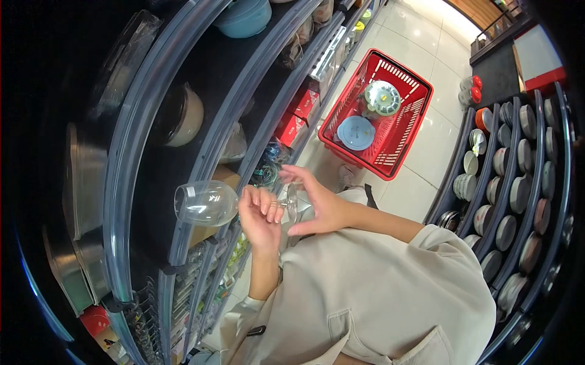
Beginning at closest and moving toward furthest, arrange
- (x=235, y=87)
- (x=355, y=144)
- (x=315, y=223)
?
(x=315, y=223) < (x=235, y=87) < (x=355, y=144)

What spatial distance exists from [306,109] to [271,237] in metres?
0.82

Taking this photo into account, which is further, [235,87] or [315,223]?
[235,87]

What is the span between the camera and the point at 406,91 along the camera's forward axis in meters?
0.67

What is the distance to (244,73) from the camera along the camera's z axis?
0.37 m

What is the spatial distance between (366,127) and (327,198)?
55.9 centimetres

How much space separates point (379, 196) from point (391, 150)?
2.210 ft

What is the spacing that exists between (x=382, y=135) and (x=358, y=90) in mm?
247

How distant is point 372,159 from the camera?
835 mm

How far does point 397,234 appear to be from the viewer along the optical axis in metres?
0.31

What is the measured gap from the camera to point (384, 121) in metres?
0.86

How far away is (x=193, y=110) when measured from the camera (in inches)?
13.26

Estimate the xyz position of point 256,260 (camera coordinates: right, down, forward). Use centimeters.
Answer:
(-7.9, 14.0, 31.4)

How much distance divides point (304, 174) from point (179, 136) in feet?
0.91

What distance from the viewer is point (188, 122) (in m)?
0.33

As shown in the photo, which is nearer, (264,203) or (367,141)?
(264,203)

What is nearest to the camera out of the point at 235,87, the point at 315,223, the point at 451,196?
the point at 315,223

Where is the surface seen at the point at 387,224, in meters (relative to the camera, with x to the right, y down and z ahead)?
(0.165, 0.077, 0.322)

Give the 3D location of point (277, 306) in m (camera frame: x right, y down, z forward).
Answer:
(-0.034, 0.185, 0.237)

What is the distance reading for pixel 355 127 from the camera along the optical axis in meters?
0.74

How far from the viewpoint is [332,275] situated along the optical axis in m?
0.24

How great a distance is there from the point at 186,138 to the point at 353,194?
0.45 m

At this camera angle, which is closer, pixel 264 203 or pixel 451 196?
pixel 264 203
